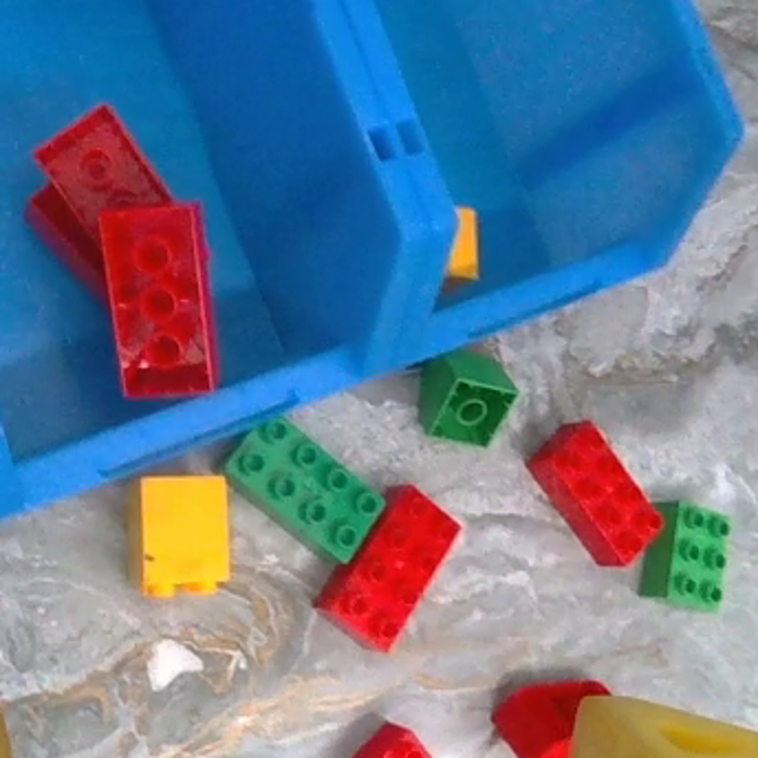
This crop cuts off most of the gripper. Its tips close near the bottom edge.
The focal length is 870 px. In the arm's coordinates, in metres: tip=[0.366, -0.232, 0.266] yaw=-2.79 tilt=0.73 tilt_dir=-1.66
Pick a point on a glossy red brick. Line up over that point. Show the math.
Glossy red brick: pixel (155, 245)
Going straight down, the gripper lands at: (51, 643)
Error right in the picture: about 0.020 m
Error up in the picture: about 0.133 m
Picture right, in the arm's axes = (cos(yaw), sin(yaw)) = (cos(-2.79), sin(-2.79)) = (-0.939, -0.344)
Picture up, in the arm's axes = (-sin(yaw), cos(yaw)) = (0.344, -0.939)
Move = error right * picture right + error up * picture up = 0.020 * (-0.939, -0.344) + 0.133 * (0.344, -0.939) = (0.027, -0.132) m
Goal = tip + move = (0.366, -0.232) + (0.027, -0.132) = (0.393, -0.364) m
Length of the move = sqrt(0.027^2 + (-0.132)^2) = 0.135 m
Lined up before moving (within 0.02 m)? 0.135 >= 0.02, so no
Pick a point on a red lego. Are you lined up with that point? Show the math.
Red lego: pixel (369, 598)
Going straight down, the gripper lands at: (51, 643)
Error right in the picture: about 0.122 m
Error up in the picture: about 0.018 m
Picture right, in the arm's axes = (cos(yaw), sin(yaw)) = (cos(-2.79), sin(-2.79)) = (-0.939, -0.344)
Picture up, in the arm's axes = (-sin(yaw), cos(yaw)) = (0.344, -0.939)
Move = error right * picture right + error up * picture up = 0.122 * (-0.939, -0.344) + 0.018 * (0.344, -0.939) = (-0.108, -0.059) m
Goal = tip + move = (0.366, -0.232) + (-0.108, -0.059) = (0.258, -0.291) m
Length of the move = sqrt((-0.108)^2 + (-0.059)^2) = 0.123 m
Lined up (within 0.02 m)? 0.123 >= 0.02, so no
